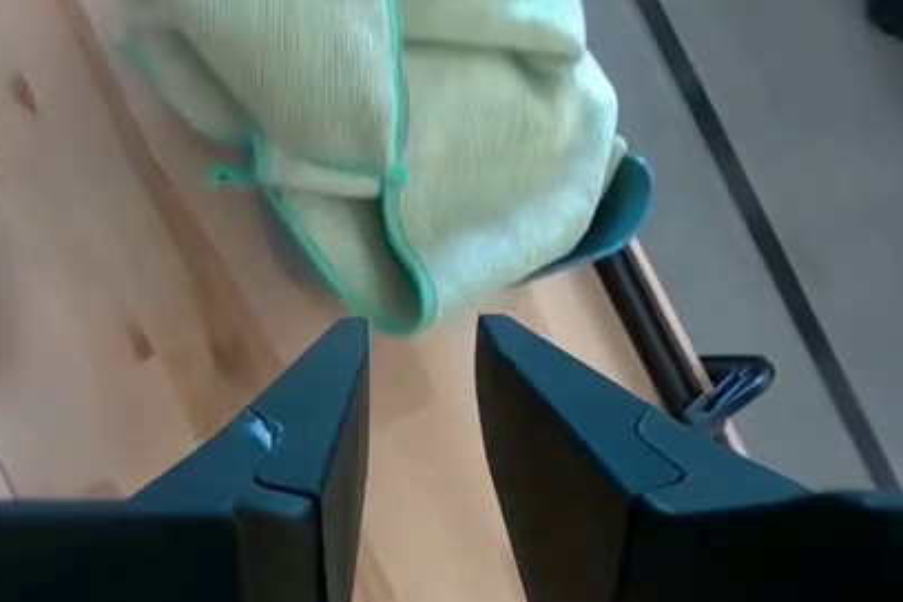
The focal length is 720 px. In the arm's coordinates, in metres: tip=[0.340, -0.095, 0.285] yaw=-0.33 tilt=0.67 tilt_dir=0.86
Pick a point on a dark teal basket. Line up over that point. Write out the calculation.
Dark teal basket: pixel (620, 206)
Where the gripper would land: (236, 401)
Gap right in the image ~ 0.170 m
Gap up in the image ~ 0.093 m
Image right, in the arm's axes = (cos(yaw), sin(yaw)) = (cos(-0.33), sin(-0.33)) = (0.946, -0.324)
Image up, in the arm's axes = (-sin(yaw), cos(yaw)) = (0.324, 0.946)
Move = gap right * image right + gap up * image up = 0.170 * (0.946, -0.324) + 0.093 * (0.324, 0.946) = (0.191, 0.033) m
Goal = tip + move = (0.340, -0.095) + (0.191, 0.033) = (0.531, -0.062) m
Length of the move = sqrt(0.191**2 + 0.033**2) = 0.194 m
Lined up already (within 0.02 m)? 0.194 >= 0.02, so no
